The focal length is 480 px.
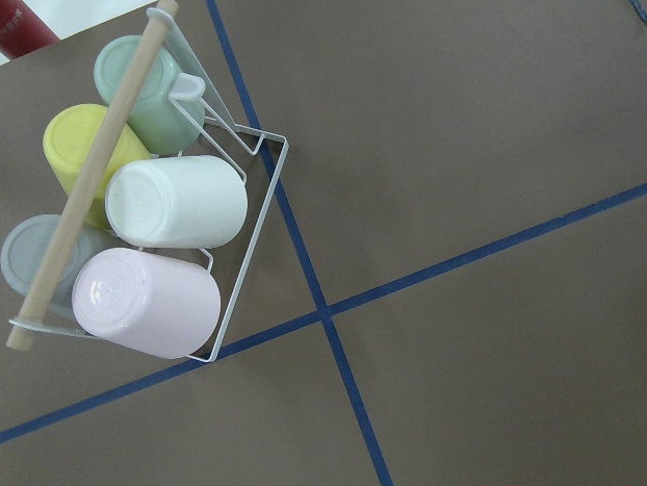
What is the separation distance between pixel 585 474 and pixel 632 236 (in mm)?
209

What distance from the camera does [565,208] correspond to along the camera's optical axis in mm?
447

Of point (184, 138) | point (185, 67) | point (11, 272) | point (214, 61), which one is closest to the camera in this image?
point (11, 272)

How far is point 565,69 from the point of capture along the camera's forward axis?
47.8 cm

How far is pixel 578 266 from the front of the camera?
433mm

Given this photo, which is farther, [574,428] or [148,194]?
[574,428]

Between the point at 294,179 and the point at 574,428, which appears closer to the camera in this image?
the point at 574,428

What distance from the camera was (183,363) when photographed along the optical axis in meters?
0.454

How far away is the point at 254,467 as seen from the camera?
16.77 inches

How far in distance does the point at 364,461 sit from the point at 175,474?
17.0 cm

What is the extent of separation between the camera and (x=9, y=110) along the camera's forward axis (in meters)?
0.545

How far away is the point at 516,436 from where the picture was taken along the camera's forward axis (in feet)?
1.336

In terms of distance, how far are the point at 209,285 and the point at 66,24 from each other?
495 mm

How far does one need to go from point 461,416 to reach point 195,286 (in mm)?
251

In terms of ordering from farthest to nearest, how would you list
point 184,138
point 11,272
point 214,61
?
point 214,61
point 184,138
point 11,272

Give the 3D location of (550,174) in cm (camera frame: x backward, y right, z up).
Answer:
(-45.6, 21.4, 6.5)

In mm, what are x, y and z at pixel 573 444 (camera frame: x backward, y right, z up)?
(-401, 209, -168)

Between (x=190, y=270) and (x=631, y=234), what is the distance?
384 mm

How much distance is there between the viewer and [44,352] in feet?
1.552

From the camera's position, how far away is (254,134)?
497 mm

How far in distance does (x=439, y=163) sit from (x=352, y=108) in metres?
0.106

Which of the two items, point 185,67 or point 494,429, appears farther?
point 494,429

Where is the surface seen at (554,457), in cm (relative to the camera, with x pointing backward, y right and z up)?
(-40.0, 19.3, -17.8)
